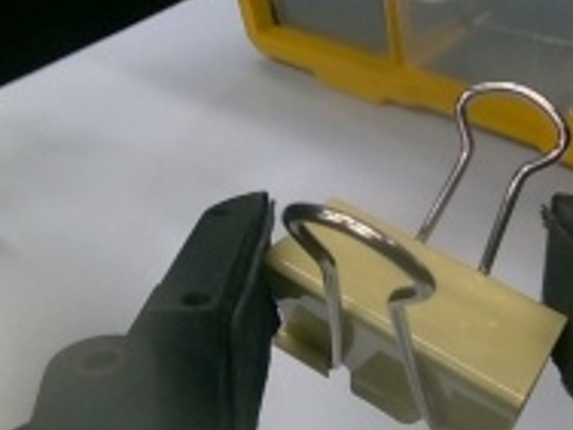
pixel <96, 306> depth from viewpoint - 312 millimetres
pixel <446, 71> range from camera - 355 millimetres
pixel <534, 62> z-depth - 304 millimetres
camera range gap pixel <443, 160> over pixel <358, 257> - 249 millimetres
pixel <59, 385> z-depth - 64 millimetres
